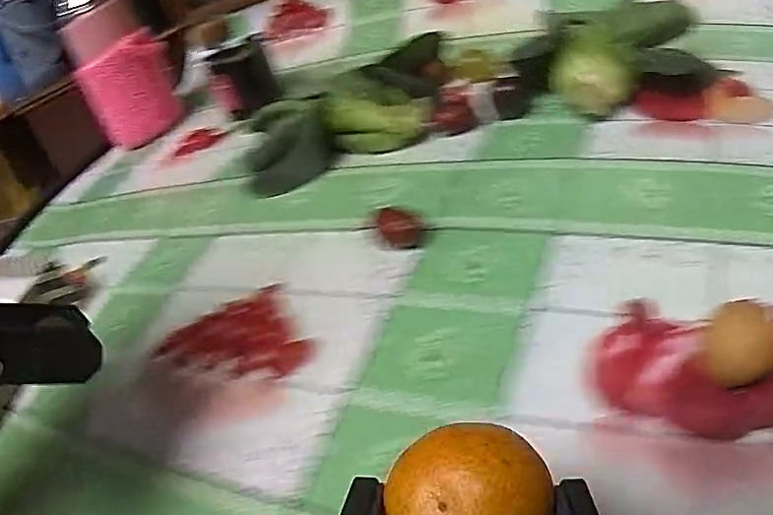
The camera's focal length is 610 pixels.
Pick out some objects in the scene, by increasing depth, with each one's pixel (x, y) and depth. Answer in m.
1. dark red fruit: [397, 227], 0.263 m
2. green leafy vegetable: [592, 73], 0.304 m
3. dark red fruit: [453, 115], 0.334 m
4. pink cup: [127, 88], 0.460 m

